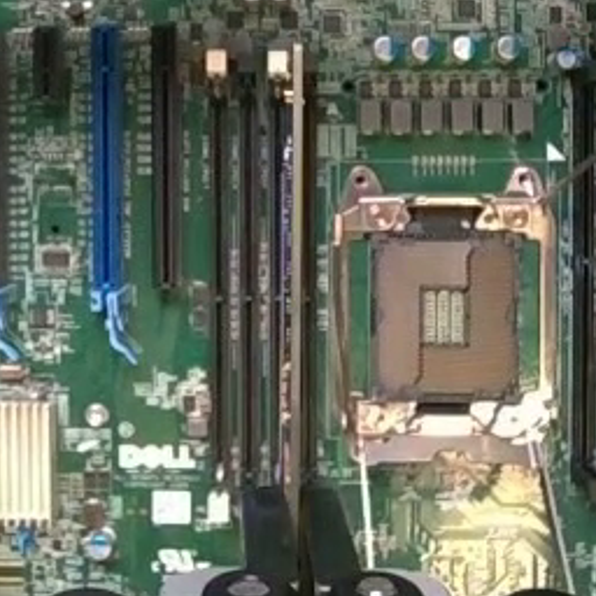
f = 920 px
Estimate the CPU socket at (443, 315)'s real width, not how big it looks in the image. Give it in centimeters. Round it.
I'd estimate 8 centimeters.

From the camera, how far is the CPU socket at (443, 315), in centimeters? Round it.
I'd estimate 32 centimeters.

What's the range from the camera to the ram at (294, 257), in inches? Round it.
Close to 13 inches.

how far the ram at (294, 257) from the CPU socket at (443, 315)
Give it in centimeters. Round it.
roughly 6 centimeters

